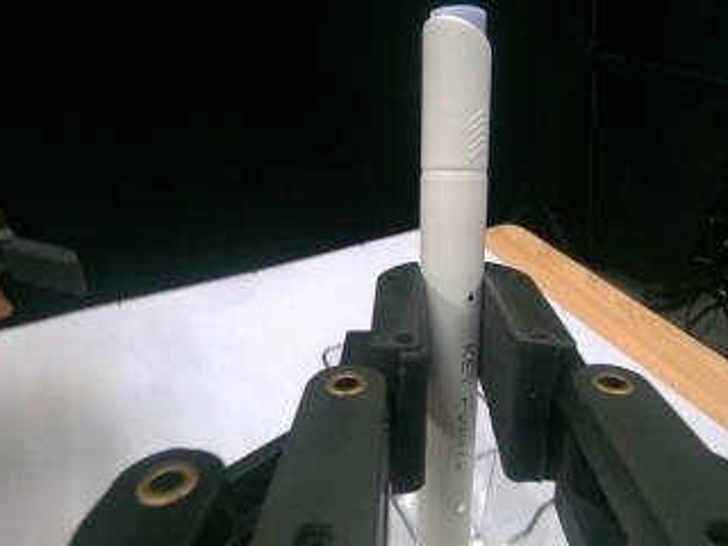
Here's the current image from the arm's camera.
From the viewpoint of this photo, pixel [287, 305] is 48.3 centimeters away.
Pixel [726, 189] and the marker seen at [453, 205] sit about 189.1 centimeters from each other.
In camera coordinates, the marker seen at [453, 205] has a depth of 7.7 centimeters.
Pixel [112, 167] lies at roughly 81.5 centimeters from the camera.
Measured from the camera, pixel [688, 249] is 148.5 centimeters away.
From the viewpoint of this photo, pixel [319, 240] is 108.4 centimeters away.
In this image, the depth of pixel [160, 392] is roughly 39.0 centimeters.
